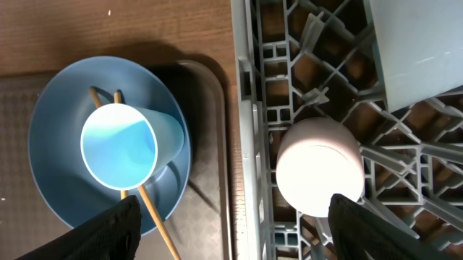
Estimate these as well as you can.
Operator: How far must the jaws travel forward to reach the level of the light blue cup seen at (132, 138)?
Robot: 17.4cm
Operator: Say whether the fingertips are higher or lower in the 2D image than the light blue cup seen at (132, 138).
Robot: lower
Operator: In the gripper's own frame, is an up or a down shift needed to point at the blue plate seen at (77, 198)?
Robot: down
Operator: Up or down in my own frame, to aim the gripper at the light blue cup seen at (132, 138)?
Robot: down
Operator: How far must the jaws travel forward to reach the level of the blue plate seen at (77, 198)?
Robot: 15.3cm
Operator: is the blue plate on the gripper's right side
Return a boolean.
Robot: false
